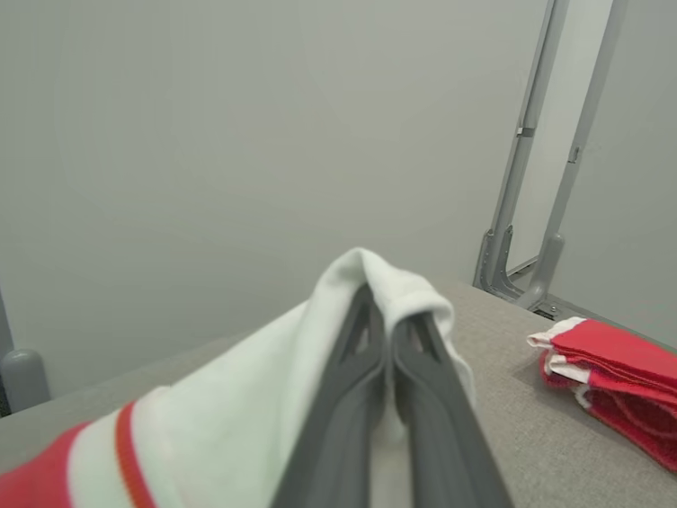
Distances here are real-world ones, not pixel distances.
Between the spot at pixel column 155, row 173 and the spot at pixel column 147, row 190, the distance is 0.023 m.
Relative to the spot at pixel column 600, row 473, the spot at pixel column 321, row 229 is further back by 0.520 m.
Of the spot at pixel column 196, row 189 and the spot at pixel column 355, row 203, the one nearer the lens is the spot at pixel column 196, row 189.
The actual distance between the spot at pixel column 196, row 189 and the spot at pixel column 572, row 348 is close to 0.497 m.
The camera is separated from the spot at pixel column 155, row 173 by 0.572 m.
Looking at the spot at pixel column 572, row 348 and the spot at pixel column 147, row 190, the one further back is the spot at pixel column 147, row 190.
